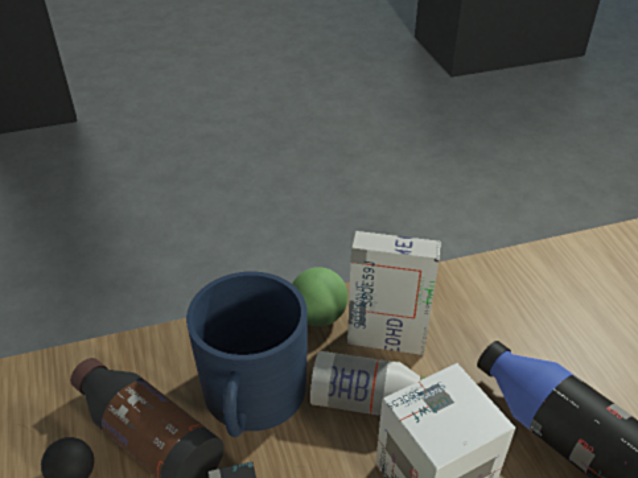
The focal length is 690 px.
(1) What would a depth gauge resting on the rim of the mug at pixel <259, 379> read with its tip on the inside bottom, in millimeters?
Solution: 91
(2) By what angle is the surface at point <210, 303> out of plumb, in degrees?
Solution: 1
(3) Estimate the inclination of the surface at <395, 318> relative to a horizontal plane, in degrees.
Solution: 90
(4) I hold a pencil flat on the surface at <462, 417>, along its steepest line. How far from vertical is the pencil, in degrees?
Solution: 90
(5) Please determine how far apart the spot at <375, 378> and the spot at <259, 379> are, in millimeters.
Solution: 99
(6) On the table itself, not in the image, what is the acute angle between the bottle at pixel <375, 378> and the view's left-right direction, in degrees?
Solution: 11
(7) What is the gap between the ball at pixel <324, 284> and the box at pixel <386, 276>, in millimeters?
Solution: 6
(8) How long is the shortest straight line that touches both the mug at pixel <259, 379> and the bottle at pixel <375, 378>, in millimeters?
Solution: 8
